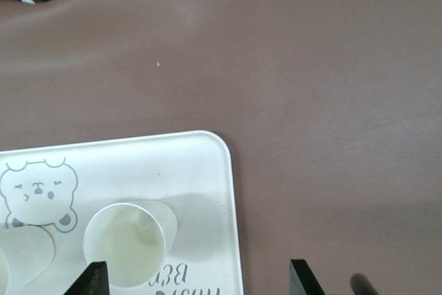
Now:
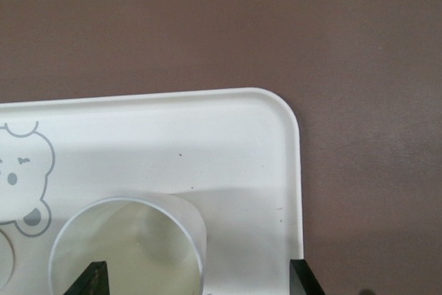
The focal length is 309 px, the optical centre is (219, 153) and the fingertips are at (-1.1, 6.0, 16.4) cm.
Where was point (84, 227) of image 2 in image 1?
[99, 224]
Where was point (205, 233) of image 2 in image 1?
[176, 223]
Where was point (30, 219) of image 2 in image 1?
[64, 220]
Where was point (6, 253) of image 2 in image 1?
[49, 244]
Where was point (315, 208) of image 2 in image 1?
[246, 203]
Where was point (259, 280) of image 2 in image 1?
[213, 252]
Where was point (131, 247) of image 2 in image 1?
[130, 234]
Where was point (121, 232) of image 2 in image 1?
[123, 225]
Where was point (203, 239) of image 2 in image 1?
[174, 228]
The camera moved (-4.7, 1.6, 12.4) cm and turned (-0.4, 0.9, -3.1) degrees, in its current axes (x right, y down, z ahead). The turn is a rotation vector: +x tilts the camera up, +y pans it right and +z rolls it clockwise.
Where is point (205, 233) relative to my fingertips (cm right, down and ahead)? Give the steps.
Same point in image 1: (176, 223)
Lens distortion: small
With the camera's turn undone = (176, 223) rotated by (0.4, -0.9, 3.1) degrees = (167, 218)
Disparity in x = 167 - 205 = -38 px
Pixels from centre = 167 - 219 = -52 px
Depth = (focal length · move right - pixels from centre · move ahead) / disparity = (309 · (-4.7) - (-52) · 12.4) / (-38) = (-1452.3 - (-644.8)) / (-38) = -807.5 / (-38) = 21.2 cm
Right of the camera = (x - centre x) · depth / focal length = (205 - 219) · 21.2 / 309 = -1.0 cm
Down from the camera = (y - centre y) · depth / focal length = (233 - 153) · 21.2 / 309 = 5.5 cm
From the fingertips = (right, down, depth) - fingertips = (-1.0, 5.5, 21.2) - (-1.1, 6.0, 16.4) = (0.1, -0.5, 4.8) cm
If I closed now, would that point be between the fingertips? no
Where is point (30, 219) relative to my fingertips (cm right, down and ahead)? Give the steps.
Same point in image 1: (64, 220)
Lens distortion: small
With the camera's turn undone = (64, 220) rotated by (0.4, -0.9, 3.1) degrees = (55, 210)
Disparity in x = 55 - 30 = 25 px
Pixels from centre = 55 - 219 = -164 px
Depth = (focal length · move right - pixels from centre · move ahead) / disparity = (309 · (-4.7) - (-164) · 12.4) / 25 = (-1452.3 - (-2033.6)) / 25 = 581.3 / 25 = 23.3 cm
Right of the camera = (x - centre x) · depth / focal length = (30 - 219) · 23.3 / 309 = -14.3 cm
Down from the camera = (y - centre y) · depth / focal length = (219 - 153) · 23.3 / 309 = 5.0 cm
From the fingertips = (right, down, depth) - fingertips = (-14.3, 5.0, 23.3) - (-1.1, 6.0, 16.4) = (-13.2, -1.0, 6.9) cm
If I closed now, would that point be between the fingertips? no
